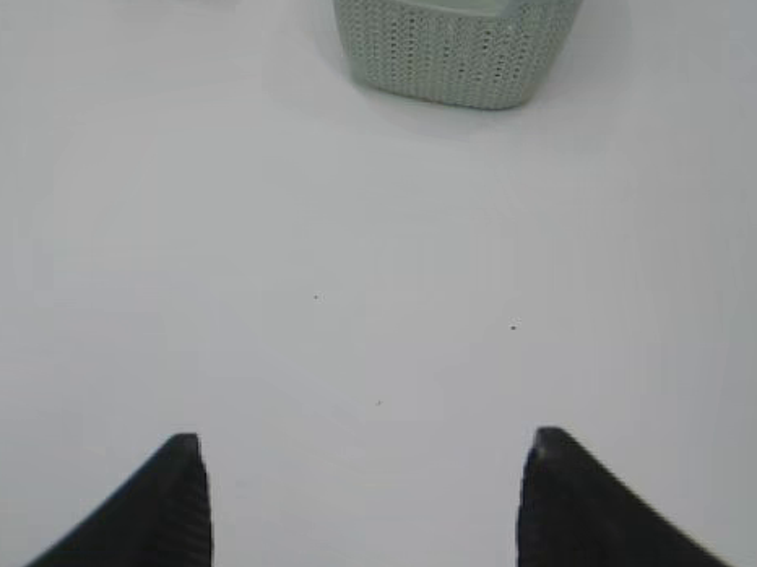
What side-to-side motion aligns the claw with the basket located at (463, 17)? 6.2 centimeters to the right, roughly.
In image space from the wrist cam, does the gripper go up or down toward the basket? Up from the camera's view.
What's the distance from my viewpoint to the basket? The depth is 43.1 centimeters.
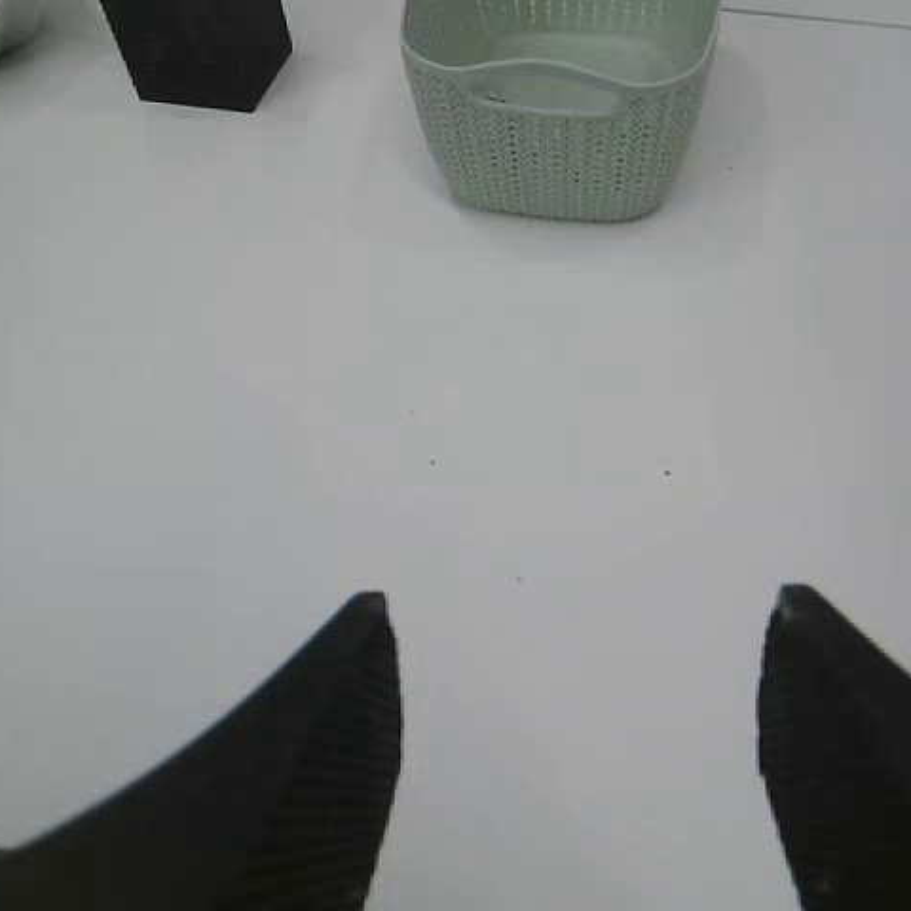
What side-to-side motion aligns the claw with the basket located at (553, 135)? 0.4 centimeters to the left, roughly.
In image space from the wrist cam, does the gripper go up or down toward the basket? Up from the camera's view.
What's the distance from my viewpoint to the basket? The depth is 44.2 centimeters.
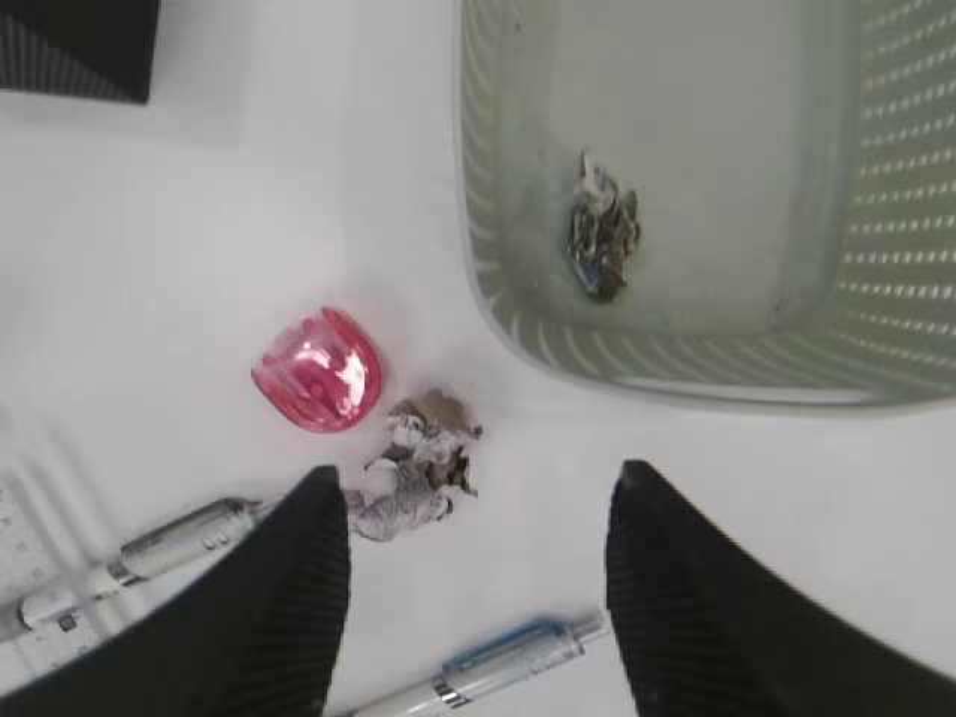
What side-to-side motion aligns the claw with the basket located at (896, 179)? 14.3 centimeters to the right, roughly.
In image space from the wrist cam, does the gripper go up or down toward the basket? Up from the camera's view.
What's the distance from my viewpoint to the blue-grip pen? The depth is 25.8 centimeters.
